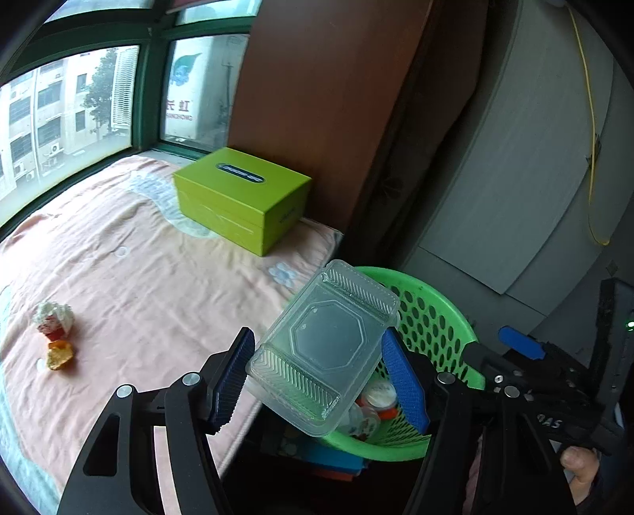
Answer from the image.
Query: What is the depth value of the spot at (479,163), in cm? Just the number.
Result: 47.4
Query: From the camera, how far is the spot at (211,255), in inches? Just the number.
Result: 13.9
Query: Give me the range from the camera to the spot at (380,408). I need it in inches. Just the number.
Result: 14.6
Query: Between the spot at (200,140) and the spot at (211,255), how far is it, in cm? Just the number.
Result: 81.0
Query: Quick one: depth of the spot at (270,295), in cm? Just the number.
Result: 32.5
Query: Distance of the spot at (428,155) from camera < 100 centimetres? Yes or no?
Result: Yes.
